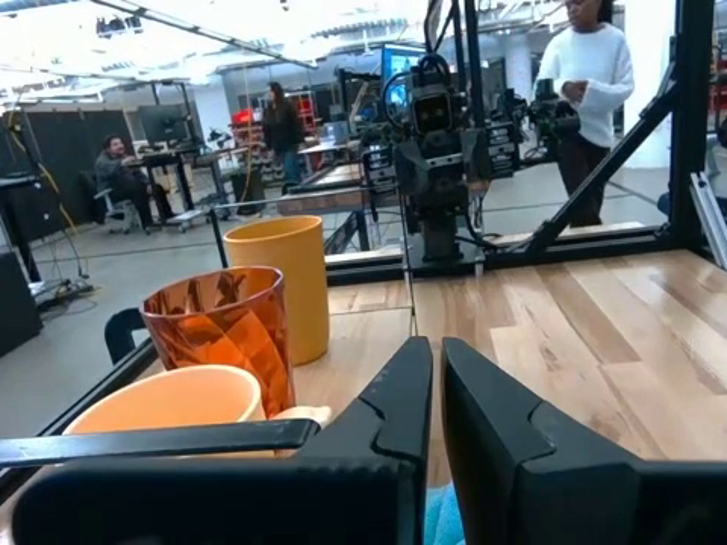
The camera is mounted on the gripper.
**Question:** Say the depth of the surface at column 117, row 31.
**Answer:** ~450.4 centimetres.

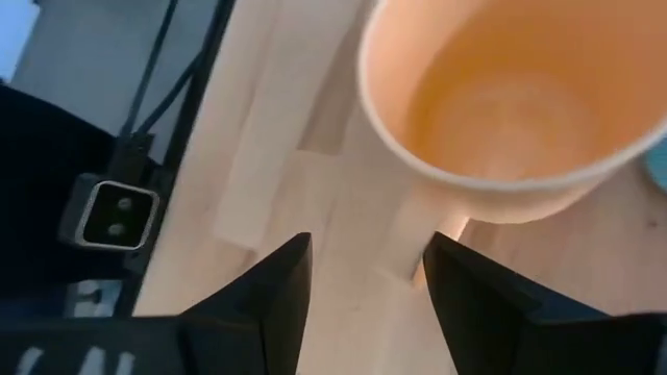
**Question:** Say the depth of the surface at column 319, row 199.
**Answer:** ~20.6 centimetres.

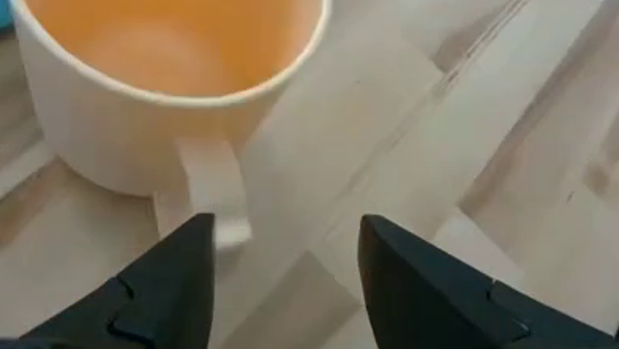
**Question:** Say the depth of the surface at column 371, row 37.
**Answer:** ~27.3 centimetres.

